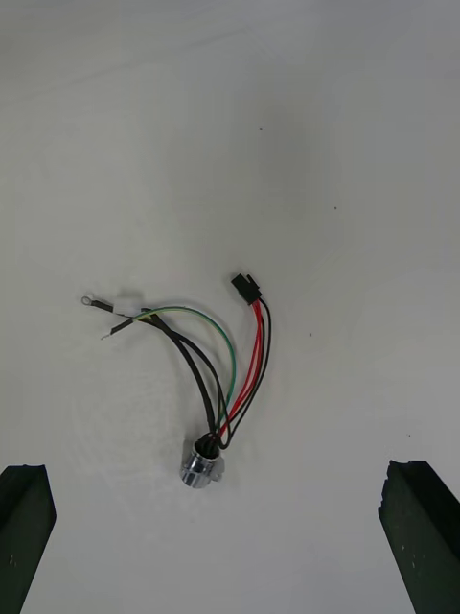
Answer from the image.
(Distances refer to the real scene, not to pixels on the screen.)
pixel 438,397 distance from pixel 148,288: 10.2 inches
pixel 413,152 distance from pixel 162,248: 9.0 inches
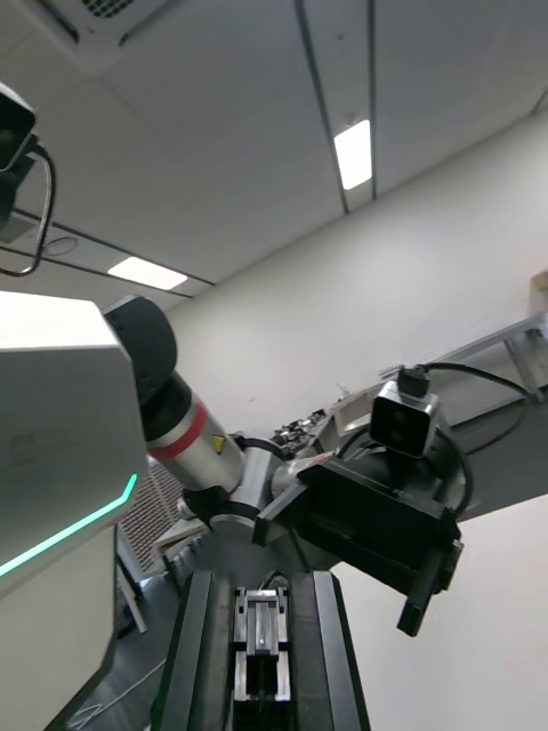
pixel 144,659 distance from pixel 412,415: 125.6 inches
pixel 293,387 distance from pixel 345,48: 129.4 inches
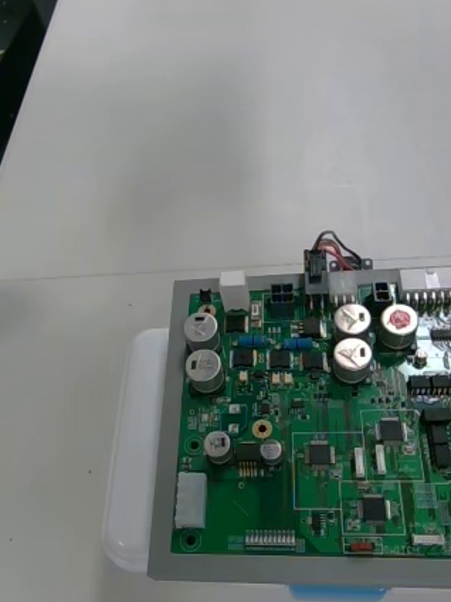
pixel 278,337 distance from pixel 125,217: 12.6 inches
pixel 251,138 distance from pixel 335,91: 4.4 inches
